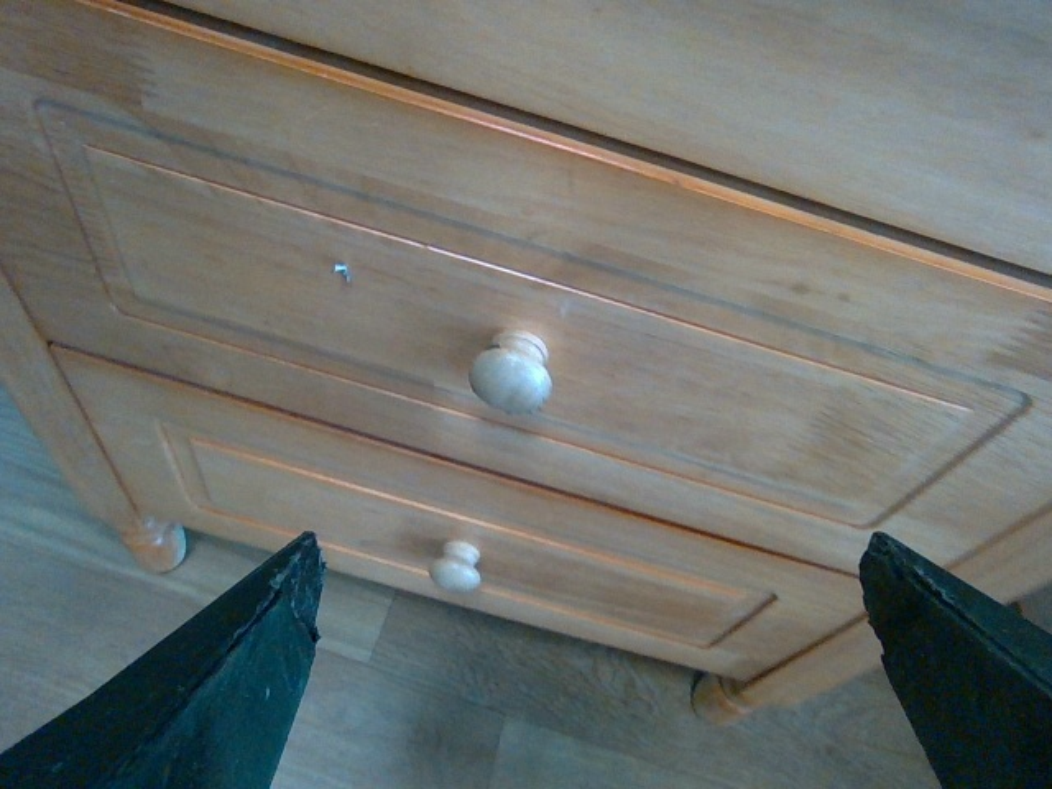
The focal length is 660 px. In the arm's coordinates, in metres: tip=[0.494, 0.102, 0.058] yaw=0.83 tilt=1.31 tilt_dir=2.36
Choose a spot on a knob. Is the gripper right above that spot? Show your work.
Knob: at (510, 377)
Going straight down, the gripper lands: below the picture
Gap right in the picture ≈ -0.006 m
Gap up in the picture ≈ 0.087 m
Picture right, in the arm's axes = (cos(yaw), sin(yaw)) = (cos(0.83), sin(0.83)) = (0.675, 0.738)
Picture up, in the arm's axes = (-sin(yaw), cos(yaw)) = (-0.738, 0.675)
Move = gap right × picture right + gap up × picture up = -0.006 × (0.675, 0.738) + 0.087 × (-0.738, 0.675) = (-0.068, 0.054) m
Goal = tip + move = (0.494, 0.102) + (-0.068, 0.054) = (0.426, 0.156) m
Distance to move = √((-0.068)² + 0.054²) = 0.087 m
Lined up (within 0.02 m)? 0.087 ≥ 0.02, so no
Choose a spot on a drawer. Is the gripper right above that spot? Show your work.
Drawer: at (242, 472)
Going straight down, the gripper lands: below the picture
Gap right in the picture ≈ -0.113 m
Gap up in the picture ≈ 0.139 m
Picture right, in the arm's axes = (cos(yaw), sin(yaw)) = (cos(0.83), sin(0.83)) = (0.675, 0.738)
Picture up, in the arm's axes = (-sin(yaw), cos(yaw)) = (-0.738, 0.675)
Move = gap right × picture right + gap up × picture up = -0.113 × (0.675, 0.738) + 0.139 × (-0.738, 0.675) = (-0.179, 0.010) m
Goal = tip + move = (0.494, 0.102) + (-0.179, 0.010) = (0.315, 0.112) m
Distance to move = √((-0.179)² + 0.010²) = 0.179 m
Lined up (within 0.02 m)? 0.179 ≥ 0.02, so no
